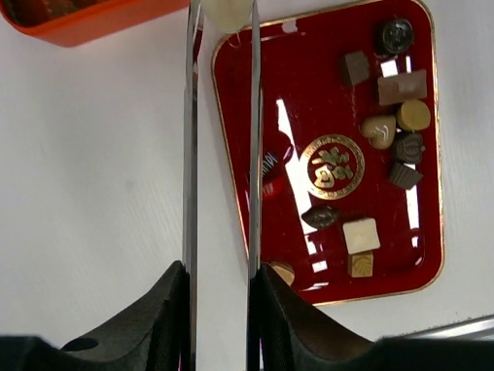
> Is the round gold emblem most distant from the left or right edge of the photo?
left
> Does hugging the left side of the frame give less or more clearance from the tan square seen at 361,262 than hugging the right side?
more
> If you pan a magnifier upward starting at the photo's bottom edge, which of the round gold emblem or the cream square seen at 361,238 does it pass over first?
the cream square
> In a smallest-to-largest lineup, would putting the cream square seen at 361,238 after the round gold emblem be a mistake?
yes
> Would the gripper need to open less wide for the round gold emblem than for the cream square seen at 361,238?
no
